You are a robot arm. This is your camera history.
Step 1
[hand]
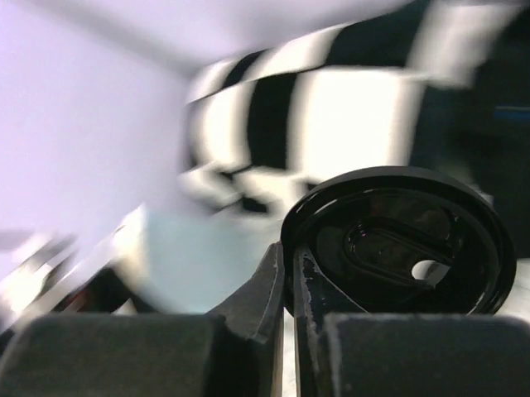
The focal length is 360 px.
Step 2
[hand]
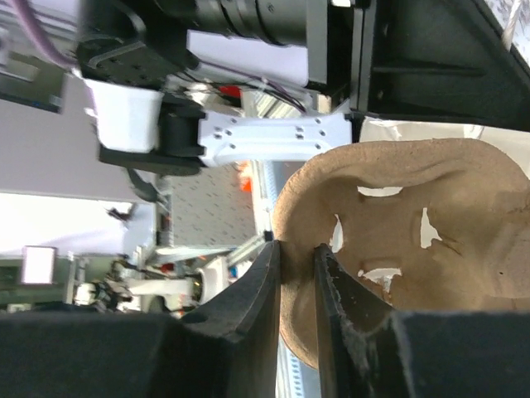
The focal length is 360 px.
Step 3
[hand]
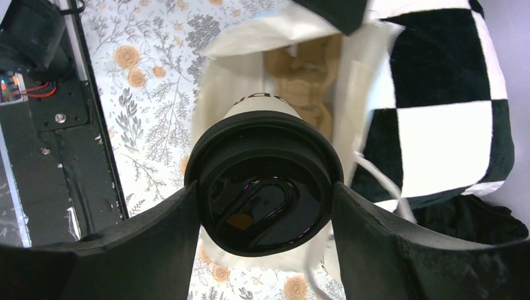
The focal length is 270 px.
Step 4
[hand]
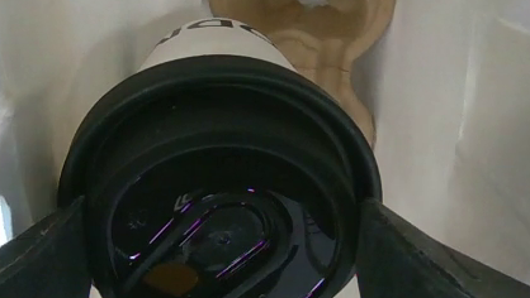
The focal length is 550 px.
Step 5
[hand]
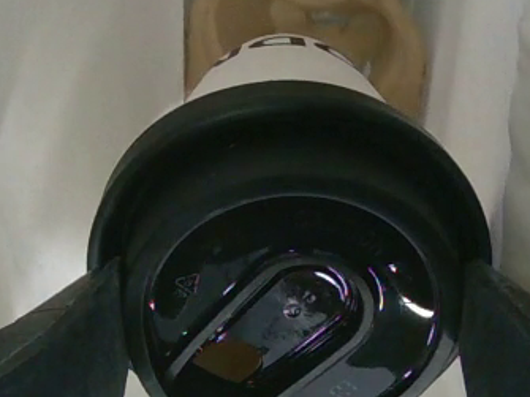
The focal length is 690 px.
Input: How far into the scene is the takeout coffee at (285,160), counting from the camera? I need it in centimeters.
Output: 12.8
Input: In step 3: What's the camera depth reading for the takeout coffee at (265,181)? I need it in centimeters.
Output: 13.5
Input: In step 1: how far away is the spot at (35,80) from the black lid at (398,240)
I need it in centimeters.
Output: 84.5
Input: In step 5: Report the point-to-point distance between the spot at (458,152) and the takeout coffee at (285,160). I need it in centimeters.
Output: 17.8
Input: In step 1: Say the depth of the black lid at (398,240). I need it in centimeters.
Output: 14.6
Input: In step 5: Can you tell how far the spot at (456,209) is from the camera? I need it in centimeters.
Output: 13.8
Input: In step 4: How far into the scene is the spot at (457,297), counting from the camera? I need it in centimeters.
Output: 8.3
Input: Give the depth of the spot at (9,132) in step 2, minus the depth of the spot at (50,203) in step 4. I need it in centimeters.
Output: 193.7
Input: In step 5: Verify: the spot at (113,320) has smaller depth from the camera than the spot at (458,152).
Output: yes
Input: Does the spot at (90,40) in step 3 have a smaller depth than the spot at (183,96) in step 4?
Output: no
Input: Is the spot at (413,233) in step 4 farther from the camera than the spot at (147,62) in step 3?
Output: no
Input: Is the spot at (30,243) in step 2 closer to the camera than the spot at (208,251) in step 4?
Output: no
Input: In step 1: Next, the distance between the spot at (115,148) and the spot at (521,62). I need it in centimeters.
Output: 79.9
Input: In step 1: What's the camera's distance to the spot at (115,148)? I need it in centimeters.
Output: 86.2
